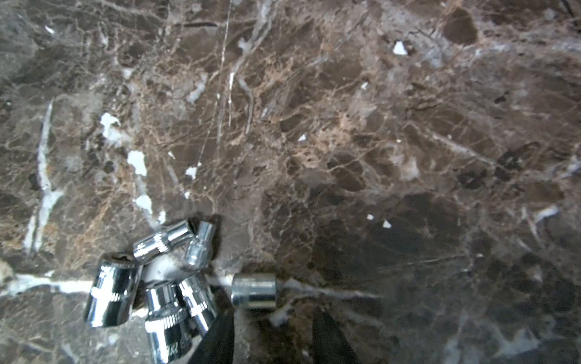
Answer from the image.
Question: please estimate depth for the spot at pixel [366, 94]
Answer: 0.120 meters

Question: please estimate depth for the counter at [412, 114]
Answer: 0.120 meters

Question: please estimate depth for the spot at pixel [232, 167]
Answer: 0.115 meters

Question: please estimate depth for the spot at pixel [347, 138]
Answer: 0.118 meters

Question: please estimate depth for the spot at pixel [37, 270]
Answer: 0.107 meters

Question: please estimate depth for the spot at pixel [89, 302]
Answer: 0.093 meters

